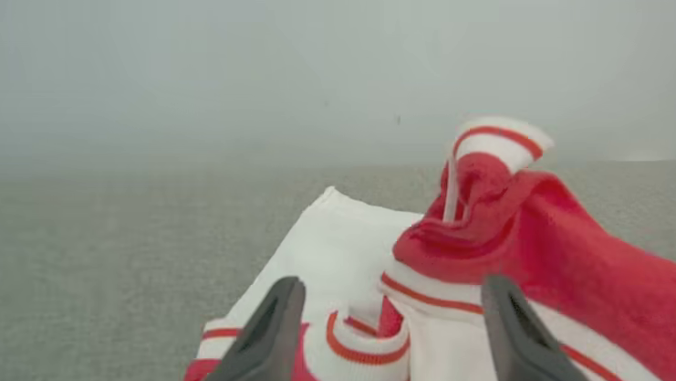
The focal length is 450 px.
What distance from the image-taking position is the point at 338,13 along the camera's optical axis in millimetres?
478

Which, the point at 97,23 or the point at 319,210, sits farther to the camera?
the point at 97,23

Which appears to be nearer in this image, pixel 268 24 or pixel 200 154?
pixel 268 24

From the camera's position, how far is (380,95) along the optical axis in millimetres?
549

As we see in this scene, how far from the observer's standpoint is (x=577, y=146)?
0.681 metres

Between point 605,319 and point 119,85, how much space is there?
482 mm

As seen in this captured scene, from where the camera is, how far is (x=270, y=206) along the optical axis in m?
0.265

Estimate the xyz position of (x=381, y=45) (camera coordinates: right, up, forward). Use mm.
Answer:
(48, 161, 510)

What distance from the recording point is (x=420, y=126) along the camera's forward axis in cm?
59.3

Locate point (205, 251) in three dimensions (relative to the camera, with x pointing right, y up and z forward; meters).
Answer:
(-0.066, -0.031, 0.229)

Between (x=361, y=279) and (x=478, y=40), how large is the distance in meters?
0.413

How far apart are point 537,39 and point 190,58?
0.403 metres

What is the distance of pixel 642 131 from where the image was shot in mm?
690

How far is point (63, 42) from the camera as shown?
1.459 feet

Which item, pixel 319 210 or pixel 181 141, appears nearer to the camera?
pixel 319 210

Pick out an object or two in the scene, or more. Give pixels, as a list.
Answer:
- red cuff (354,362)

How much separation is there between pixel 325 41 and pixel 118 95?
22.0cm

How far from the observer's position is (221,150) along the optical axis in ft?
1.816
